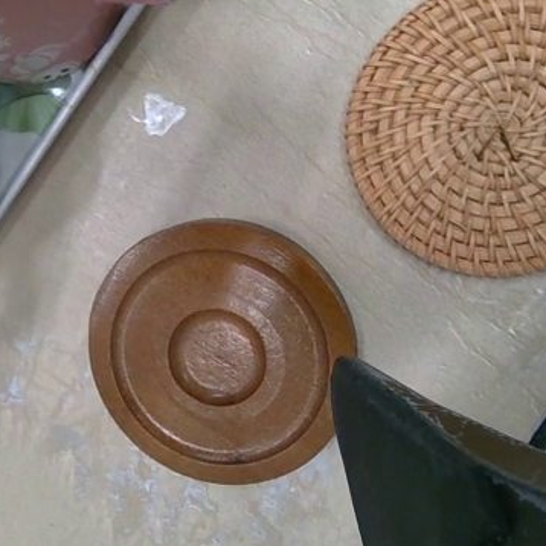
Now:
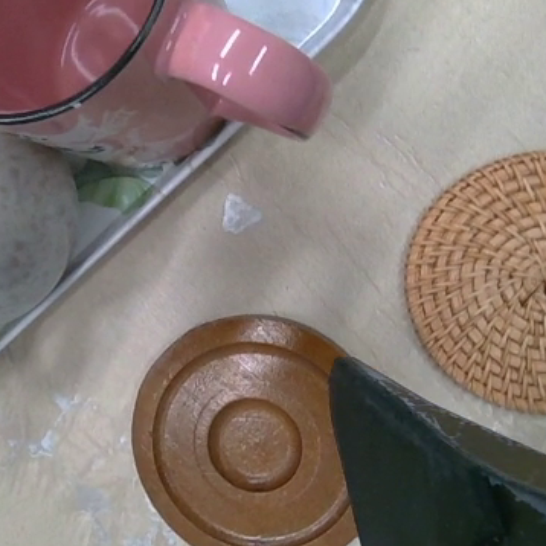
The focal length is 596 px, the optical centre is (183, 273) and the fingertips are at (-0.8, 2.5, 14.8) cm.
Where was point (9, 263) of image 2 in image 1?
out of view
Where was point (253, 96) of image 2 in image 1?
out of view
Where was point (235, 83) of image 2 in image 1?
out of view
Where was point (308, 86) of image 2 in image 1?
out of view
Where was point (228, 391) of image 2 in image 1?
[179, 306]
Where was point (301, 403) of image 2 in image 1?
[257, 307]
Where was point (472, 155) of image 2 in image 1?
out of view
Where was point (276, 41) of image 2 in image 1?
out of view
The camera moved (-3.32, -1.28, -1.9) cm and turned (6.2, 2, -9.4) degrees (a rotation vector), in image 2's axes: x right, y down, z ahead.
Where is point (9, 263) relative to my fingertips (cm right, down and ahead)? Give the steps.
Same point in image 1: out of view, so can't triangulate
Depth ≈ 20.7 cm
Right of the camera = (x - centre x) * depth / focal length = (9 - 183) * 20.7 / 596 = -6.0 cm
Down from the camera = (y - centre y) * depth / focal length = (263 - 273) * 20.7 / 596 = -0.3 cm
Offset = (right, down, depth) - fingertips = (-6.0, -0.3, 20.7) - (-0.8, 2.5, 14.8) = (-5.2, -2.8, 5.9) cm
Between the fingers? no
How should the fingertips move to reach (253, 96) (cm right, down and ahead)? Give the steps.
Same point in image 1: out of view, so can't triangulate
Depth ≈ 15.0 cm
Right of the camera = (x - centre x) * depth / focal length = (253 - 183) * 15.0 / 596 = 1.8 cm
Down from the camera = (y - centre y) * depth / focal length = (96 - 273) * 15.0 / 596 = -4.5 cm
Offset = (right, down, depth) - fingertips = (1.8, -4.5, 15.0) - (-0.8, 2.5, 14.8) = (2.6, -7.0, 0.2) cm
Between the fingers? no
